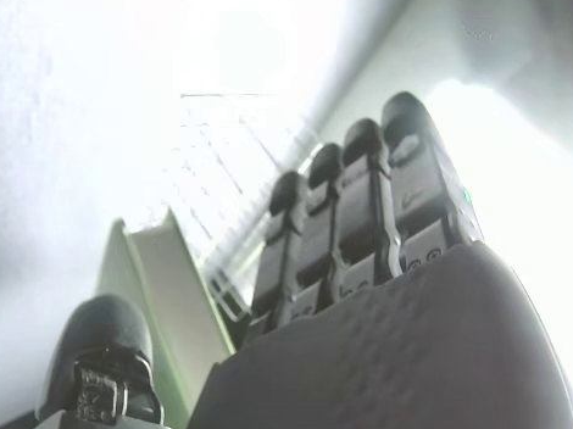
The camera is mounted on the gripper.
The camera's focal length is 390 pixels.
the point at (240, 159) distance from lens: 39.7 centimetres.
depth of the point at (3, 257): 30.8 centimetres.
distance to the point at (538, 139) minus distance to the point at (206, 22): 5.0 centimetres.
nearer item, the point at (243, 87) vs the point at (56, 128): The point at (56, 128).
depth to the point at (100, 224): 34.7 centimetres.
